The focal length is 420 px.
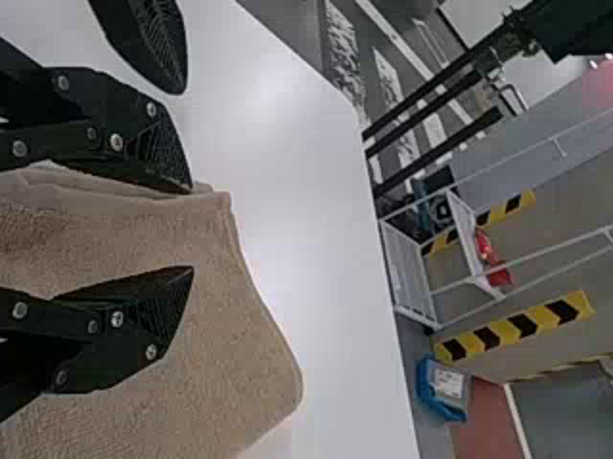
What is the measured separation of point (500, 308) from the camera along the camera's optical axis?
200.3 cm

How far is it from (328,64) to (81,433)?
3.262 meters

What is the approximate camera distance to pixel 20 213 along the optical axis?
0.878 feet

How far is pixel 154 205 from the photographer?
0.316 metres

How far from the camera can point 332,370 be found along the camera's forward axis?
0.407m

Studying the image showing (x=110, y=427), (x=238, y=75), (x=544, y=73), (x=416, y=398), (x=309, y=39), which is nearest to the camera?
(x=110, y=427)

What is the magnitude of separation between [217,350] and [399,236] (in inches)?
85.59

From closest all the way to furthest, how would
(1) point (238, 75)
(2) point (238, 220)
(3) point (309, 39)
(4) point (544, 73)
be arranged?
(2) point (238, 220) < (1) point (238, 75) < (3) point (309, 39) < (4) point (544, 73)

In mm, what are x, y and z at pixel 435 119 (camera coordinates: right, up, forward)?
(1619, 1377, 5079)

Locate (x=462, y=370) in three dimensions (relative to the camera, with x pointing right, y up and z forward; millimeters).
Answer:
(900, -811, 2331)

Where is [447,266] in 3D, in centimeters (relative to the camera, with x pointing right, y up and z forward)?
(81.4, -21.5, 234.7)

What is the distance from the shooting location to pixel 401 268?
2.223 metres

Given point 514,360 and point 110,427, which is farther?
point 514,360

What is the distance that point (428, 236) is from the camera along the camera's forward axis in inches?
102.28

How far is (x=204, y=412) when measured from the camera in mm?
277

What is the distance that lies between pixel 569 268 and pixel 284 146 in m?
1.700

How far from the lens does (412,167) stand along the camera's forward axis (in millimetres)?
2206

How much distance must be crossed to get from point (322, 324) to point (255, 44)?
1.406ft

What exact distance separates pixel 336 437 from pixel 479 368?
2261mm

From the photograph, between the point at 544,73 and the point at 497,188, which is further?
the point at 544,73

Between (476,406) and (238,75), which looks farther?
(476,406)

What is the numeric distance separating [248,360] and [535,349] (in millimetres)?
2261

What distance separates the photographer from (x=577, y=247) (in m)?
1.863
